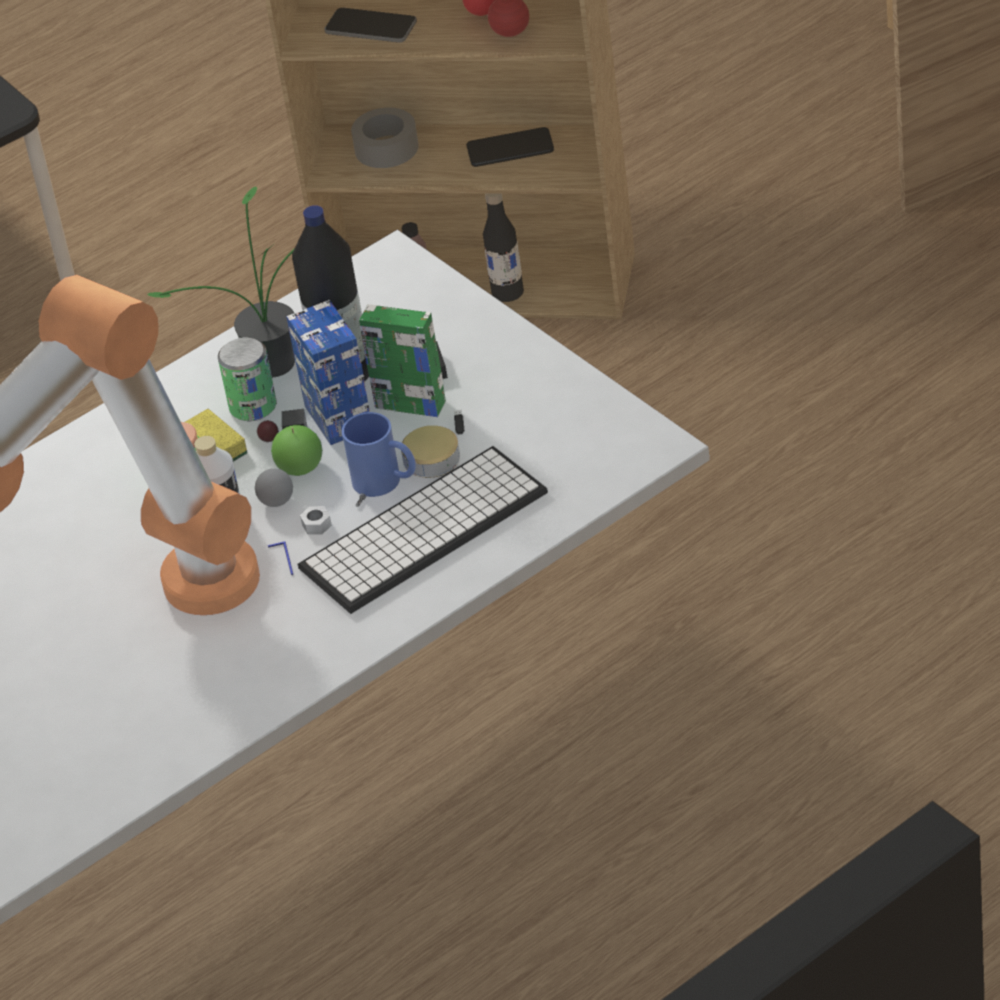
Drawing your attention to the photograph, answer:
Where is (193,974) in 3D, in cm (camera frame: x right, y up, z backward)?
(-46.3, -71.7, -522.5)

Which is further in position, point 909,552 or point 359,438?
point 909,552

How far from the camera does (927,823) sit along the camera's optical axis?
12.909ft

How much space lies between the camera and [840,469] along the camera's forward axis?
5.883m

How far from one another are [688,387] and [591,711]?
79.0 cm

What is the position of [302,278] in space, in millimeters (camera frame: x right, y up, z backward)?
(-292, 328, -5119)

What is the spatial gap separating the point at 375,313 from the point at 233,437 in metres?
0.286

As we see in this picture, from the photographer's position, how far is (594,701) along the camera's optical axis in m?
5.549

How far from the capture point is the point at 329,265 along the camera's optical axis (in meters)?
5.096

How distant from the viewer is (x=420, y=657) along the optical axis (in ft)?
18.590

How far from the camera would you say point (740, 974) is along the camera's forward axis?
12.484 ft

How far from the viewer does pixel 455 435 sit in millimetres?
5100

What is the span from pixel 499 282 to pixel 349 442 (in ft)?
4.325

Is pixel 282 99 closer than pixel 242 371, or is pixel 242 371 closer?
pixel 242 371

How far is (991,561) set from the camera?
5.680 metres

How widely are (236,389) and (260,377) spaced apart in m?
0.041

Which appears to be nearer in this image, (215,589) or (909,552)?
(215,589)
